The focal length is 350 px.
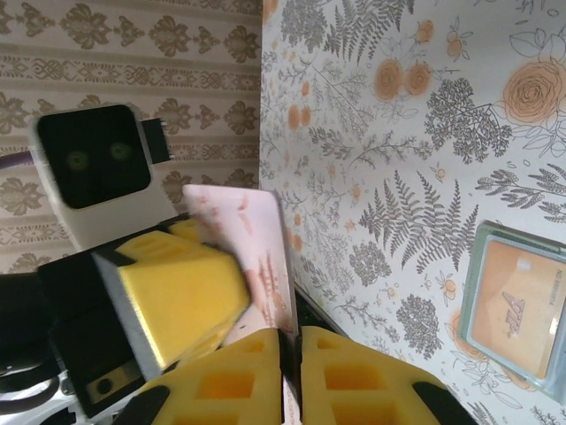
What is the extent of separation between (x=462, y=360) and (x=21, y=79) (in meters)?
0.722

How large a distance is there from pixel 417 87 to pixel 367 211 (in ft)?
0.474

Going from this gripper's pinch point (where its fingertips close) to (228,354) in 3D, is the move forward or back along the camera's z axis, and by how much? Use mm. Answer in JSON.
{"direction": "back", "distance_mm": 18}

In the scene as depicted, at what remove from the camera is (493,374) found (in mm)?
275

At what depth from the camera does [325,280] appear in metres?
0.505

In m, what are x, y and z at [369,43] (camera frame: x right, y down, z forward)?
(0.091, -0.182, 0.372)

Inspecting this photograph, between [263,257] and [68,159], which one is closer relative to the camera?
[263,257]

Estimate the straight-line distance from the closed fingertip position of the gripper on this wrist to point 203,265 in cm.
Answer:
3.3

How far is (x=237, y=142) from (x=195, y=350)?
2.167 ft

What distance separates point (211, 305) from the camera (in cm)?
10.2

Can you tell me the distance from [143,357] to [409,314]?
299mm

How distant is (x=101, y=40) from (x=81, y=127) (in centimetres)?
54.9

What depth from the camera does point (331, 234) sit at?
0.478m

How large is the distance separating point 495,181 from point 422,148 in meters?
0.078

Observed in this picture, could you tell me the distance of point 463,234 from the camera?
0.289 m

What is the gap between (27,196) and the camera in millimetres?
602

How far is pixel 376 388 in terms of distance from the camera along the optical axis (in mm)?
70

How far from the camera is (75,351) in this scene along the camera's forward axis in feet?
0.458

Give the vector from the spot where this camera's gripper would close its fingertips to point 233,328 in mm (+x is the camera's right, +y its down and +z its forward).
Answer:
(-19, 4, 25)

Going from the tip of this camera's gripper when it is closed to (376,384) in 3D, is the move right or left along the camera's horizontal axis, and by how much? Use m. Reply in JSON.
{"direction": "right", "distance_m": 0.017}

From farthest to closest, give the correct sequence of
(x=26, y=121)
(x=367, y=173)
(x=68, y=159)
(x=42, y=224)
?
1. (x=42, y=224)
2. (x=26, y=121)
3. (x=367, y=173)
4. (x=68, y=159)

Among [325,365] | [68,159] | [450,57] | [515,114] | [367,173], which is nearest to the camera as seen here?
[325,365]

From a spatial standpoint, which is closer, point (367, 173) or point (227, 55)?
point (367, 173)

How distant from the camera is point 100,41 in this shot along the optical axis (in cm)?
58.2

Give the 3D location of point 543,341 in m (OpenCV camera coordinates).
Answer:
(0.176, 0.088, 0.233)

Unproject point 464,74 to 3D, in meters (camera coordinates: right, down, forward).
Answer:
(0.143, -0.110, 0.274)

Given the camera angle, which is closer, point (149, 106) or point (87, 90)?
point (87, 90)
